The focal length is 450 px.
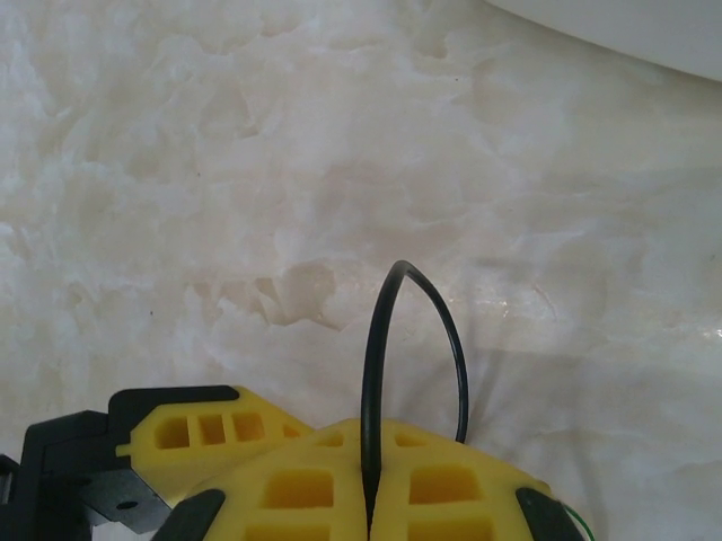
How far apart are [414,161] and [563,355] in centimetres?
8.5

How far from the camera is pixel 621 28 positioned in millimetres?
131

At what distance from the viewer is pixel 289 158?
7.45 inches

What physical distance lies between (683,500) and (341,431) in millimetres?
115

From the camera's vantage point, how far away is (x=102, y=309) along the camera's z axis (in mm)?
239

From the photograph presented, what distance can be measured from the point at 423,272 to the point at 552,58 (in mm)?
84

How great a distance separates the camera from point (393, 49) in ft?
0.56

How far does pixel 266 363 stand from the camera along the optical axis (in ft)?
0.63

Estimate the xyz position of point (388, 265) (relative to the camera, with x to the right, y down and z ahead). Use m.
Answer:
(0.010, -0.004, 0.170)

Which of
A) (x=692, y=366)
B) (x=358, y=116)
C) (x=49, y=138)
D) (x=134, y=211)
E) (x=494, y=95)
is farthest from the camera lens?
(x=49, y=138)

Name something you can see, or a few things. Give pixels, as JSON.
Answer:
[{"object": "black cable", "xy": [381, 338]}]

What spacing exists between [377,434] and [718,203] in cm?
12.4

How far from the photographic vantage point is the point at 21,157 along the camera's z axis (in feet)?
0.90

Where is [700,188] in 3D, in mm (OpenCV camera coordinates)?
(99, -25, 129)

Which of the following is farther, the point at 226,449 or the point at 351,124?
the point at 351,124

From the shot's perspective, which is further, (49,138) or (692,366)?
(49,138)

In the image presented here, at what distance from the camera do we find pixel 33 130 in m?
0.27

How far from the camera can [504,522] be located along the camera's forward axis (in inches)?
2.23
